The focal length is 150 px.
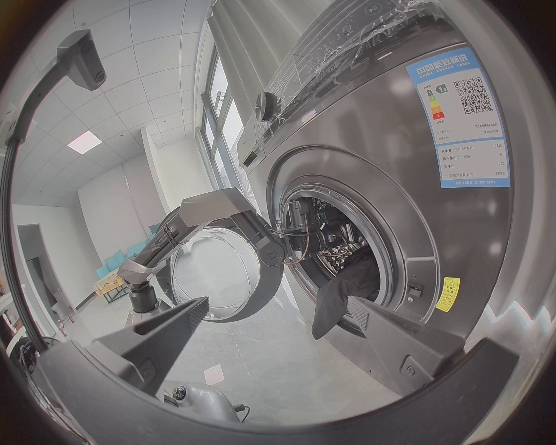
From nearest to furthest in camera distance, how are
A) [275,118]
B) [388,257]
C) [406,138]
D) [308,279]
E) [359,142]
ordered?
1. [406,138]
2. [359,142]
3. [388,257]
4. [275,118]
5. [308,279]

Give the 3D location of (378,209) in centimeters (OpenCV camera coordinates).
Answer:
(12.6, -1.6, 16.5)

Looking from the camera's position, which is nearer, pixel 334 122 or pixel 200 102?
pixel 334 122

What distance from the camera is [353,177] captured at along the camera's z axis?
178 millimetres

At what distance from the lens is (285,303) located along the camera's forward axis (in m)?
0.828

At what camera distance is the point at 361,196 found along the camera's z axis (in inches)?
7.21

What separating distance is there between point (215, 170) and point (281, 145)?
141.05 inches

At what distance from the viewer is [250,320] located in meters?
0.773

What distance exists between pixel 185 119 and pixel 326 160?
392.2 cm

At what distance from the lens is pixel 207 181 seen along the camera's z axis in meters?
3.498

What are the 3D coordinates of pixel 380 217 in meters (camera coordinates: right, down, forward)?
(0.130, -0.006, 0.169)

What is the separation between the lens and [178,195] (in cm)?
318.7

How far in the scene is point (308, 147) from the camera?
21.6 centimetres

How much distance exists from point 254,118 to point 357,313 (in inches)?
15.69

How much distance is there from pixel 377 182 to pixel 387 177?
1.6 centimetres

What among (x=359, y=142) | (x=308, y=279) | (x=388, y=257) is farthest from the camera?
(x=308, y=279)

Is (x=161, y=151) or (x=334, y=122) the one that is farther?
(x=161, y=151)

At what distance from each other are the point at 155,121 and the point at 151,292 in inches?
141.35

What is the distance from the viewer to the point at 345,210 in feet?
0.692

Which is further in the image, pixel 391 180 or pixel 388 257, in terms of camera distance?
pixel 388 257

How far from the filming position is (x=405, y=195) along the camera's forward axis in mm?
124

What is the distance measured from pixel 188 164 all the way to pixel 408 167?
418.6 centimetres

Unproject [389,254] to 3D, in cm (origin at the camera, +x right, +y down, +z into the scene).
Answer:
(15.2, 4.5, 17.2)
